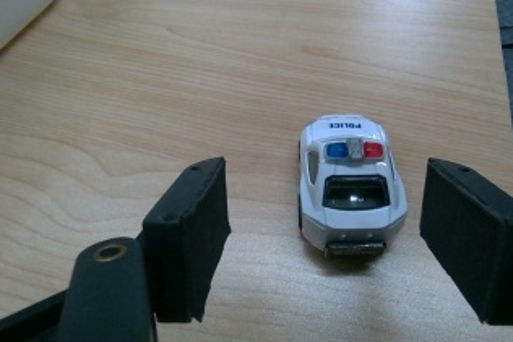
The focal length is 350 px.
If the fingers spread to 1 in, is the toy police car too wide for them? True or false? true
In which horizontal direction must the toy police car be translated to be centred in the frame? left
